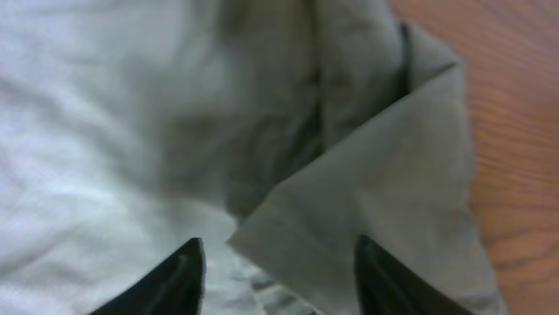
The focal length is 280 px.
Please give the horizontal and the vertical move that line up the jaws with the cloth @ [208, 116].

left by 3.2 cm and up by 3.3 cm

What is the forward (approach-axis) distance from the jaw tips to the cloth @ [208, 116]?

5.5 cm

